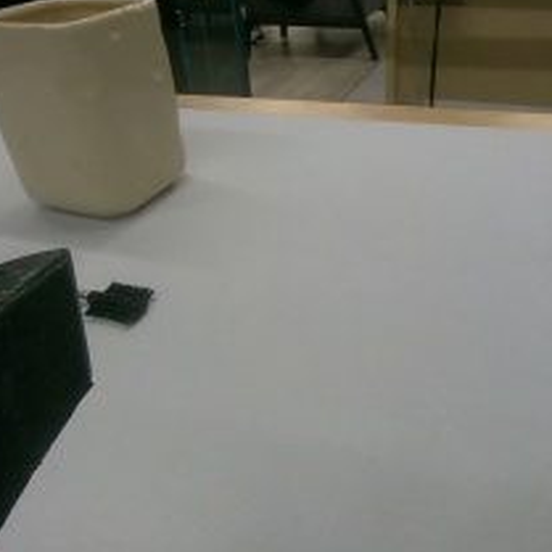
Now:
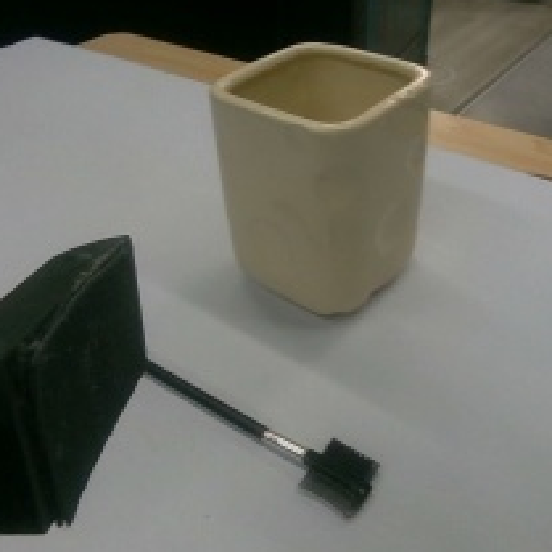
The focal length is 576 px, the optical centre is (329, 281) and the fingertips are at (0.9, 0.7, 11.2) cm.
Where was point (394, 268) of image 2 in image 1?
[168, 174]
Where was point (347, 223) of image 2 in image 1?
[103, 116]
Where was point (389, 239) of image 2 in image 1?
[151, 139]
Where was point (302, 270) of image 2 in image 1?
[78, 174]
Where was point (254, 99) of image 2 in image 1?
[4, 21]
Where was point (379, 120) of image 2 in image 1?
[107, 22]
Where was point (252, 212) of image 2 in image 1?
[25, 131]
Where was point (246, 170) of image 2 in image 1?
[10, 88]
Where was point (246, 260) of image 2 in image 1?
[35, 188]
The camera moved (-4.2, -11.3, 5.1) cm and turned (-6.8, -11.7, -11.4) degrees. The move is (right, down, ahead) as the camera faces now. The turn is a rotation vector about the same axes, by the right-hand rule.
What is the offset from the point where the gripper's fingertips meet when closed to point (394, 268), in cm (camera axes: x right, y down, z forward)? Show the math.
In image 1: (168, 174)
Lens distortion: small
Without the rotation = (168, 174) rotated by (6.8, 11.7, 11.4) degrees = (317, 88)
Parallax in y = 88 - 268 = -180 px
Pixels from centre = 88 - 281 = -193 px
Depth = (focal length * move down - pixels from centre * move ahead) / parallax = (576 * (-11.3) - (-193) * 5.1) / (-180) = (-6508.8 - (-984.3)) / (-180) = -5524.5 / (-180) = 30.7 cm
Right of the camera = (x - centre x) * depth / focal length = (394 - 329) * 30.7 / 576 = 3.5 cm
Down from the camera = (y - centre y) * depth / focal length = (268 - 281) * 30.7 / 576 = -0.7 cm
Offset = (right, down, depth) - fingertips = (3.5, -0.7, 30.7) - (0.9, 0.7, 11.2) = (2.6, -1.4, 19.5) cm
If I closed now, would that point be between the fingertips? no
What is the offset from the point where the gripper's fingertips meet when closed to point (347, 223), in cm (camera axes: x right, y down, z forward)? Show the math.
In image 1: (103, 116)
Lens distortion: small
Without the rotation = (103, 116) rotated by (6.8, 11.7, 11.4) degrees = (265, 20)
Parallax in y = 20 - 223 = -203 px
Pixels from centre = 20 - 281 = -261 px
Depth = (focal length * move down - pixels from centre * move ahead) / parallax = (576 * (-11.3) - (-261) * 5.1) / (-203) = (-6508.8 - (-1331.1)) / (-203) = -5177.7 / (-203) = 25.5 cm
Right of the camera = (x - centre x) * depth / focal length = (347 - 329) * 25.5 / 576 = 0.8 cm
Down from the camera = (y - centre y) * depth / focal length = (223 - 281) * 25.5 / 576 = -2.6 cm
Offset = (right, down, depth) - fingertips = (0.8, -2.6, 25.5) - (0.9, 0.7, 11.2) = (-0.1, -3.3, 14.3) cm
If I closed now, would that point be between the fingertips? no
